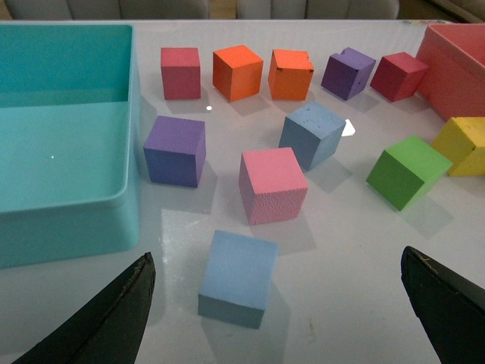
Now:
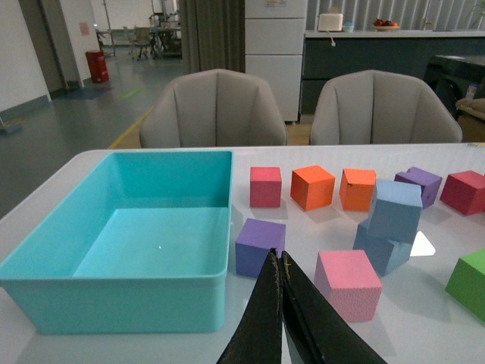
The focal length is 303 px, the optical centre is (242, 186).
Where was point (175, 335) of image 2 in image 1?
[82, 259]
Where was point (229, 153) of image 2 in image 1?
[129, 28]
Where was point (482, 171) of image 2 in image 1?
[413, 52]
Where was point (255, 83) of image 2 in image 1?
out of view
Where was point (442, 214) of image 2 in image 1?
[371, 101]
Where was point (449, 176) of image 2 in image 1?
[383, 58]
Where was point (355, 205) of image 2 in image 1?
[284, 93]
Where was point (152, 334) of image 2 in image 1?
[54, 261]
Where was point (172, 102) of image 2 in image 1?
out of view
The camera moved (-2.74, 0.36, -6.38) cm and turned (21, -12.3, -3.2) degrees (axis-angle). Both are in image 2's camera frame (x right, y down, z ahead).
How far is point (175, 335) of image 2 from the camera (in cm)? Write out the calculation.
Match in image 1: (82, 259)
Lens distortion: small
With the camera's turn undone = (82, 259) rotated by (-21, 12.3, 3.2) degrees = (133, 372)
Disparity in x = 133 - 175 = -42 px
Pixels from centre = 133 - 242 = -109 px
Depth = (focal length * move right - pixels from centre * move ahead) / disparity = (303 * (-2.74) - (-109) * (-6.38)) / (-42) = (-830.22 - 695.42) / (-42) = -1525.64 / (-42) = 36.3 cm
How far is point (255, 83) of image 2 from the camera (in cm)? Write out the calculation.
Match in image 1: out of view, so can't triangulate
Depth ≈ 100.5 cm
